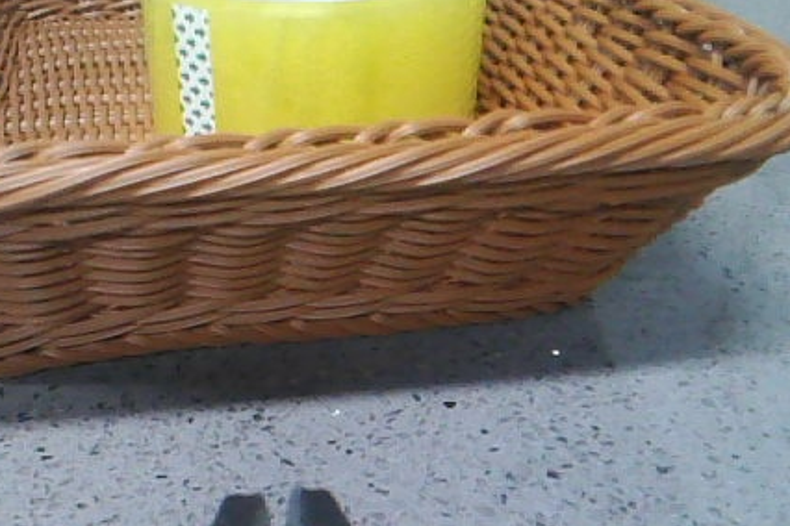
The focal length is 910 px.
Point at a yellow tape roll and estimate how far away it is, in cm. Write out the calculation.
Pixel: (277, 32)
Edge pixels: (147, 45), (483, 18)
Apparent size = √((483 − 147)² + (45 − 18)²) = 337 px
True size ≈ 10.1 cm
Distance from the camera = focal length × true size / apparent size = 910 × 10.1 / 337 = 27.3 cm
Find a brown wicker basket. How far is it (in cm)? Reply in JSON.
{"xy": [280, 226], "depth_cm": 18.4}
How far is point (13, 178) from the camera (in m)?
0.161
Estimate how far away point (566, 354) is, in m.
0.227
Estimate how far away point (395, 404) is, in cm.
21.2
